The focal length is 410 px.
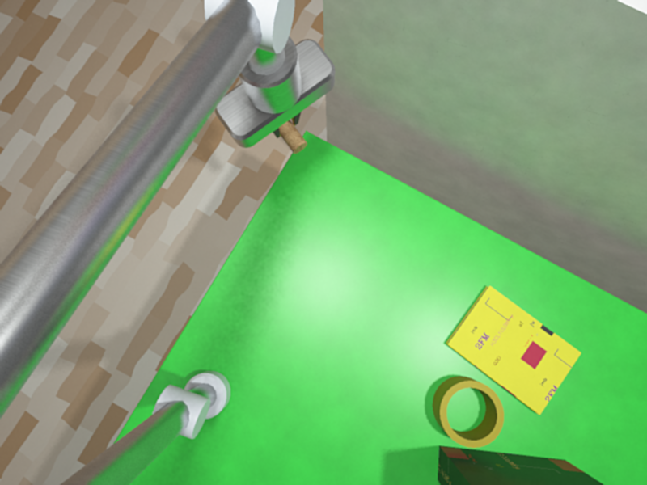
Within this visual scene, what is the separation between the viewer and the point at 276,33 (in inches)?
13.02

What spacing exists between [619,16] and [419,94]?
29.0 cm

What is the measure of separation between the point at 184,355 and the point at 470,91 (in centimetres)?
59.9

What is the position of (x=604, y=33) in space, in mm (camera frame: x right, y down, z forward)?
(262, -195, 385)

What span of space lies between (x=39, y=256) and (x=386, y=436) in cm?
60.9

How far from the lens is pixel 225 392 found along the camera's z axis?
652 mm

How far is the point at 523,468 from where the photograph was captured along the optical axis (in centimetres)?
59.4

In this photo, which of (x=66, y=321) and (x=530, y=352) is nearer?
(x=66, y=321)

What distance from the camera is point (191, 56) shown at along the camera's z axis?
276 millimetres

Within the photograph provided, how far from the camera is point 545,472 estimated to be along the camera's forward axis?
58.6 centimetres

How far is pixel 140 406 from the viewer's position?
26.86 inches

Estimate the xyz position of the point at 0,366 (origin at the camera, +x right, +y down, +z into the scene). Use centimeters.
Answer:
(-14.0, 5.4, 18.0)

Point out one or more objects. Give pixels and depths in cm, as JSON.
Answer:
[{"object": "book", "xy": [513, 349], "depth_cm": 67.1}]

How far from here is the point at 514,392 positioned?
2.167 feet

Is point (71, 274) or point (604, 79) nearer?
point (71, 274)

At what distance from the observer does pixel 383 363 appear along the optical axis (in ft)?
2.250

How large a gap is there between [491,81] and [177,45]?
1301 mm

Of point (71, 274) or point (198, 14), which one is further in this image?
point (198, 14)
